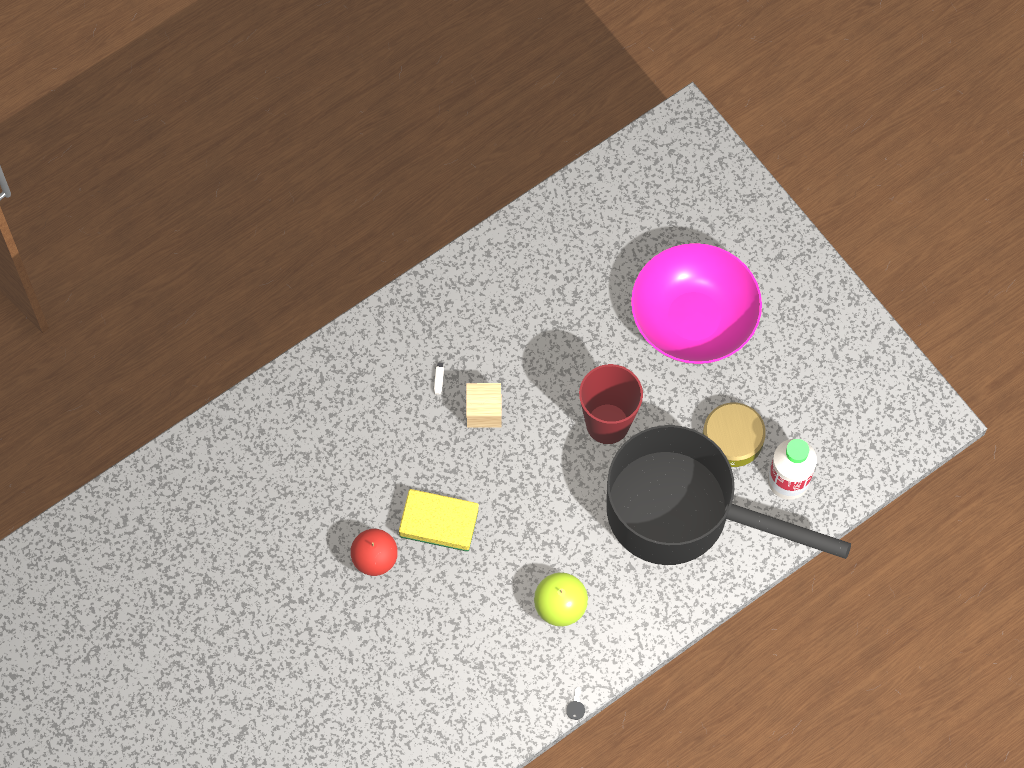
Which object, the can at (736,432) or the point at (659,710), has more distance to the camera? Tell me briefly.
Answer: Looks like the point at (659,710).
From the point at (745,325), how far is the pot at (684,499)? Tell me briefly.
Answer: About 27cm.
Checking: how far is the block at (483,405) from my camera right now? Tell me briefly.
Answer: About 368cm.
i need the depth for the pot at (684,499)
Answer in a sentence.
Answer: That's 368cm.
From the camera, how far is the sponge at (438,520)? Tell me briefly.
Answer: Roughly 364cm from the viewpoint.
Of the two, the point at (745,325) and the point at (260,309), which is closest to the camera? Tell me briefly.
Answer: The point at (745,325).
What's the range from the camera to the point at (658,272)? Tell me briefly.
Answer: 377cm.
